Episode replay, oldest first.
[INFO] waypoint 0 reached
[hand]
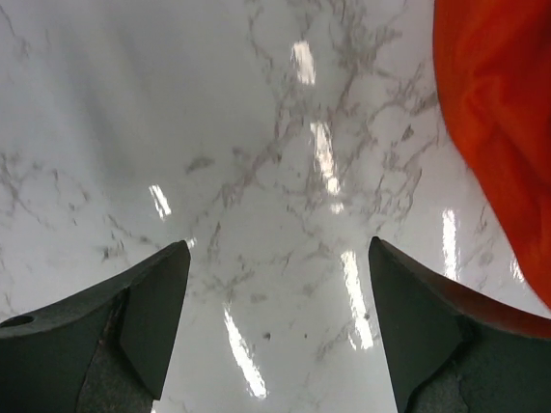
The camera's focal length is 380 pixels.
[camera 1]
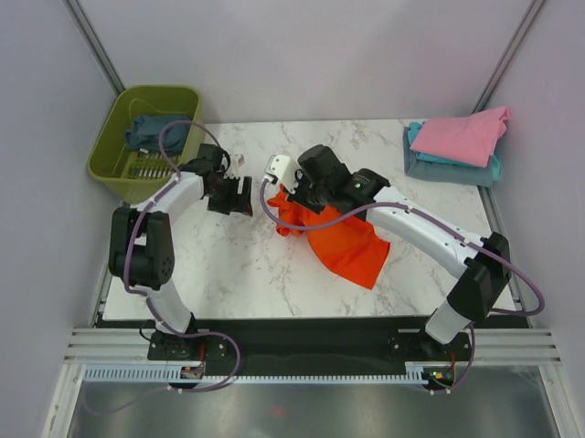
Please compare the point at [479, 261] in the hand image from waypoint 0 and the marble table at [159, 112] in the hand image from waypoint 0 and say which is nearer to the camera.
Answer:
The marble table at [159, 112] in the hand image from waypoint 0.
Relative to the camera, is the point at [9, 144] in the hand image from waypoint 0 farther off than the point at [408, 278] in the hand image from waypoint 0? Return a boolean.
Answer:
True
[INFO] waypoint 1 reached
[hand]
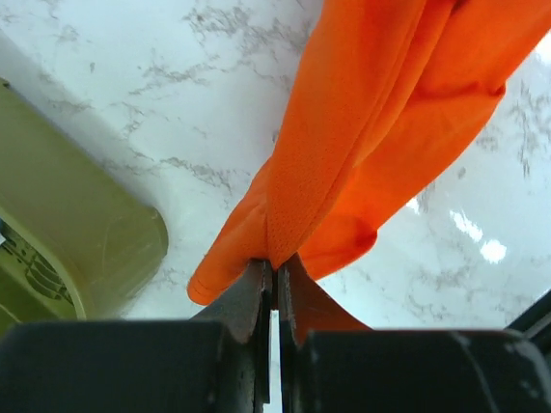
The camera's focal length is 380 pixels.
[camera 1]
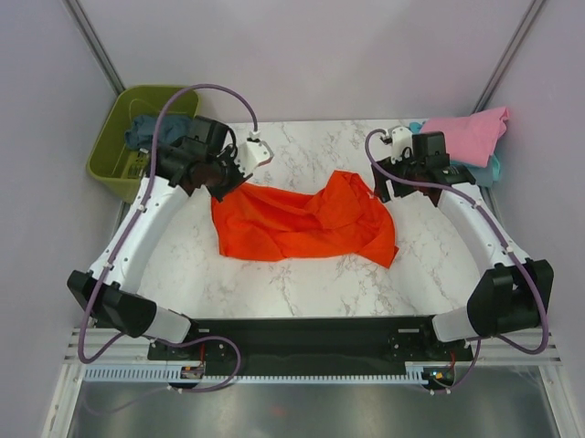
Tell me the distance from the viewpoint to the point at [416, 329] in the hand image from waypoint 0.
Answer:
10 cm.
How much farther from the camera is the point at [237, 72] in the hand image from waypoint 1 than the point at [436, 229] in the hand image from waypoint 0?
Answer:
14 cm.
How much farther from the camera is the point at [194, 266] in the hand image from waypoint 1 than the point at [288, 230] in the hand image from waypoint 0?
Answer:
26 cm.
